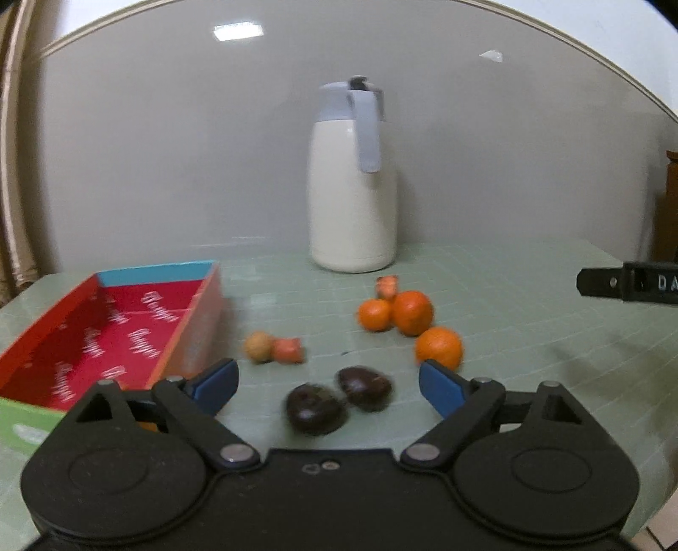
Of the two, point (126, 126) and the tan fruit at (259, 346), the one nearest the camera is the tan fruit at (259, 346).
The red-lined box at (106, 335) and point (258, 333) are 19.3 centimetres apart.
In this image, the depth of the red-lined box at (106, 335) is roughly 28.5 centimetres.
